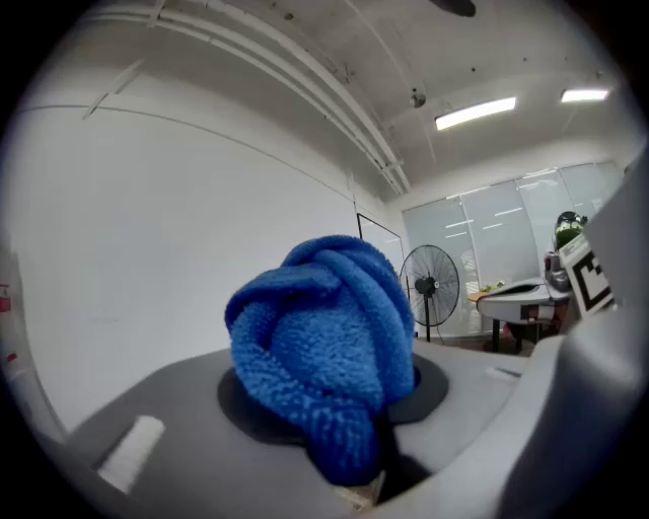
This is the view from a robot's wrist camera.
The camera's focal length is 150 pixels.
Operator: How far into the scene is the spot at (422, 284), counting from the camera? Use cm.
Robot: 132 centimeters.
Operator: From the camera, how far is the spot at (368, 215)? Use cm.
Robot: 213 centimeters.
Operator: The spot at (434, 246): less than 200 centimeters from camera?
Robot: Yes.
